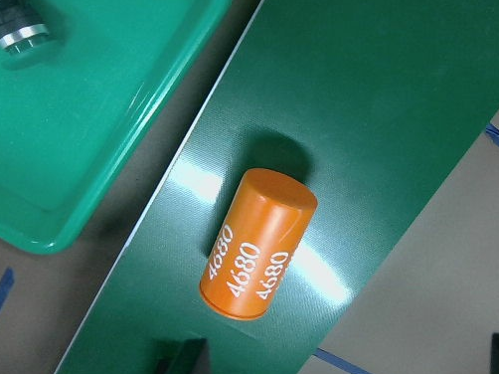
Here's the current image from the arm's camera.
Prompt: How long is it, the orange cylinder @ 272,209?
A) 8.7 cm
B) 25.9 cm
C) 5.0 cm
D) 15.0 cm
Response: A) 8.7 cm

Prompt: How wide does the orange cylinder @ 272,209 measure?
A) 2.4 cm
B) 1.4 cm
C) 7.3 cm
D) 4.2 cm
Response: D) 4.2 cm

